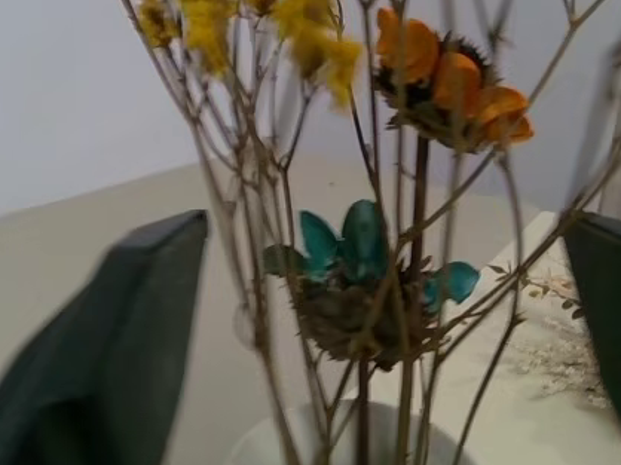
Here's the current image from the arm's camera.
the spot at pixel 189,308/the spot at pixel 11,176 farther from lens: The spot at pixel 11,176
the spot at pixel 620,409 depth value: 8.4 centimeters
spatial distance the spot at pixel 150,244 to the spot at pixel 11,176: 52.9 centimeters
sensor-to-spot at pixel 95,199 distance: 63.4 centimeters
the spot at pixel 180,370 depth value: 8.9 centimeters
